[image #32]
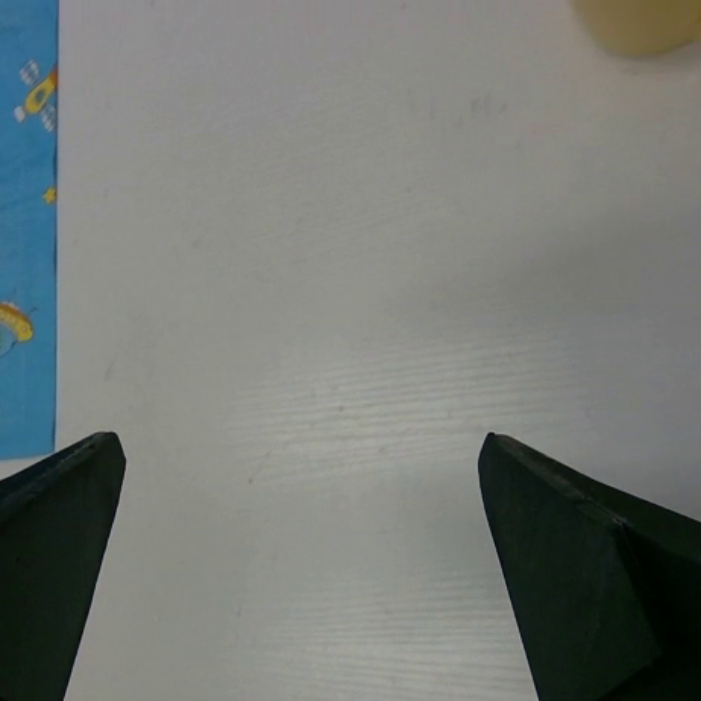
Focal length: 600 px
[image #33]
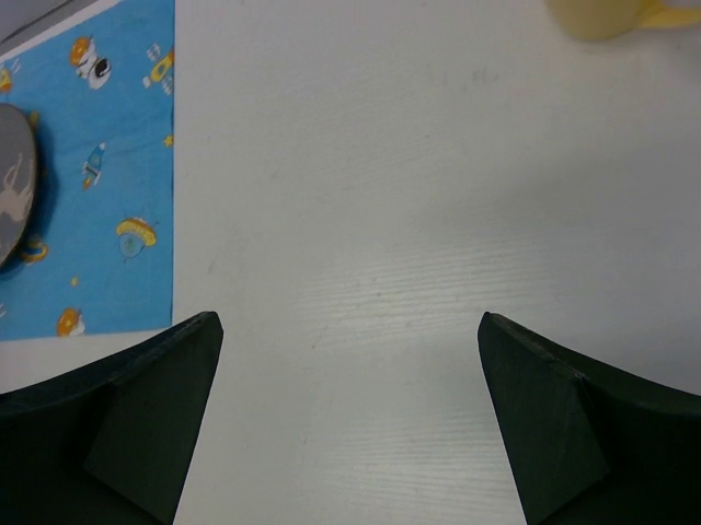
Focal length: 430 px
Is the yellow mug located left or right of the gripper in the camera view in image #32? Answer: right
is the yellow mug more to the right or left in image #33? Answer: right
